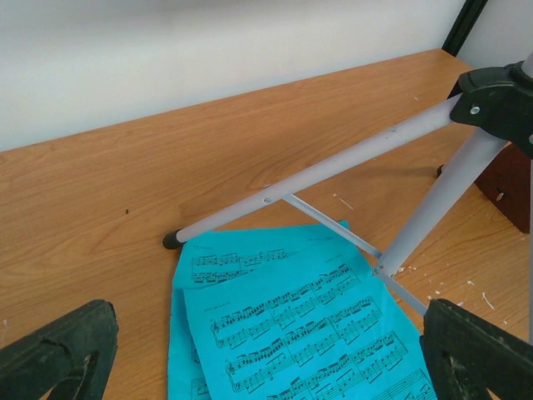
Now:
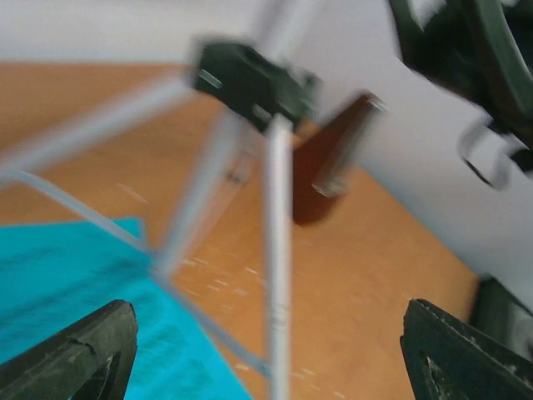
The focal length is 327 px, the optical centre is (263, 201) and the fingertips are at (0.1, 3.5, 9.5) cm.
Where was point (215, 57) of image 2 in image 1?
[475, 85]
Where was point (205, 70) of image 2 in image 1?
[463, 99]
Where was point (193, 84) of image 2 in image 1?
[449, 113]
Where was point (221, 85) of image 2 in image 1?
[479, 111]
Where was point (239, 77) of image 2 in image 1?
[508, 104]
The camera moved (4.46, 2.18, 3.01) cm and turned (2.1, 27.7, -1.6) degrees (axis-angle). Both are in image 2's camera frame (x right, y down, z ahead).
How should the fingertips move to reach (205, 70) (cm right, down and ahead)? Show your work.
Match in image 1: (463, 99)
Lens distortion: small
With the camera's turn undone = (463, 99) rotated by (-2.1, -27.7, 1.6) degrees = (286, 129)
Parallax in x = 286 − 205 = 81 px
Pixels from centre = 286 − 263 = 23 px
Depth = (focal length × move right − pixels from centre × move ahead) ÷ parallax = (327 × 4.46 − 23 × 3.01) ÷ 81 = (1458.42 − 69.23) ÷ 81 = 1389.19 ÷ 81 = 17.2 cm
Right of the camera = (x − centre x) × depth ÷ focal length = (205 − 263) × 17.2 ÷ 327 = -3.1 cm
Down from the camera = (y − centre y) × depth ÷ focal length = (70 − 201) × 17.2 ÷ 327 = -6.9 cm
From the fingertips = (right, down, depth) − fingertips = (-3.1, -6.9, 17.2) − (0.1, 3.5, 9.5) = (-3.2, -10.4, 7.7) cm
Would closing now pinch that exact spot? no
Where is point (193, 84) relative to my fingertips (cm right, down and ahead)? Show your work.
Match in image 1: (449, 113)
Lens distortion: small
With the camera's turn undone = (449, 113) rotated by (-2.1, -27.7, 1.6) degrees = (275, 139)
Parallax in x = 275 − 193 = 82 px
Pixels from centre = 275 − 263 = 12 px
Depth = (focal length × move right − pixels from centre × move ahead) ÷ parallax = (327 × 4.46 − 12 × 3.01) ÷ 82 = (1458.42 − 36.12) ÷ 82 = 1422.3 ÷ 82 = 17.3 cm
Right of the camera = (x − centre x) × depth ÷ focal length = (193 − 263) × 17.3 ÷ 327 = -3.7 cm
Down from the camera = (y − centre y) × depth ÷ focal length = (84 − 201) × 17.3 ÷ 327 = -6.2 cm
From the fingertips = (right, down, depth) − fingertips = (-3.7, -6.2, 17.3) − (0.1, 3.5, 9.5) = (-3.8, -9.7, 7.8) cm
Would closing now pinch that exact spot? no
